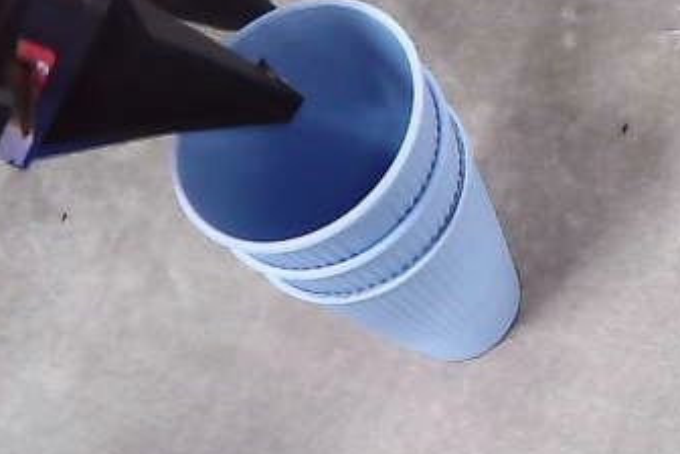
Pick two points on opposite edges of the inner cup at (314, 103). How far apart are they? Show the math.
True size ≈ 7.8 cm
Edges: (214, 230), (384, 15)
Apparent size = √((384 − 214)² + (230 − 15)²) = 274 px
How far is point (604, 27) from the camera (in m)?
0.41
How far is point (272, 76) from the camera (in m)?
0.27
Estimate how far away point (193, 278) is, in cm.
45.2
